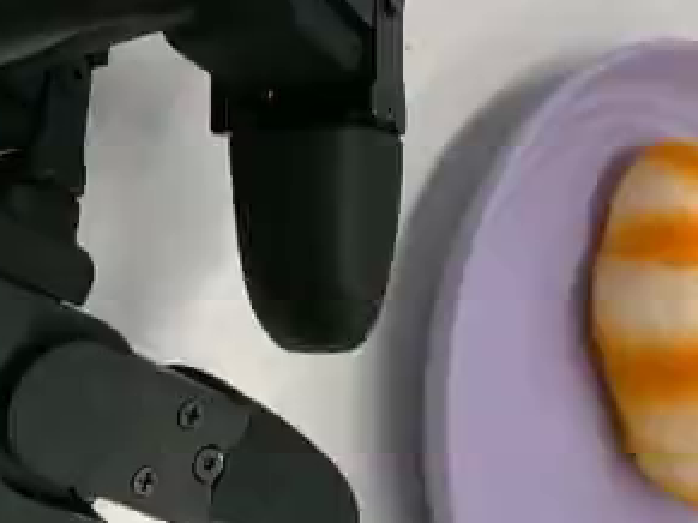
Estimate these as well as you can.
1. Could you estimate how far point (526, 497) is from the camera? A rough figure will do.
10 inches.
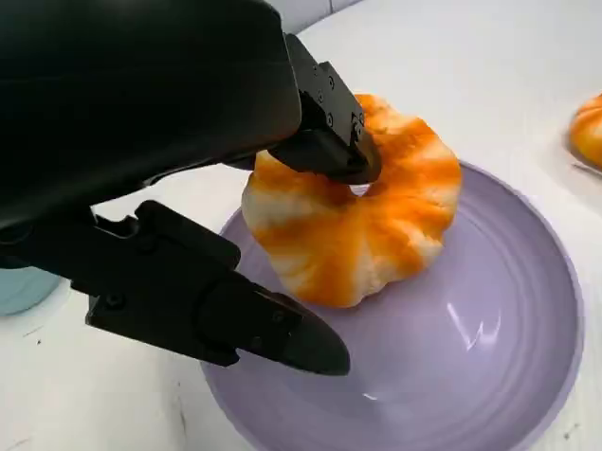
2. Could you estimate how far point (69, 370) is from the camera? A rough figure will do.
9 inches.
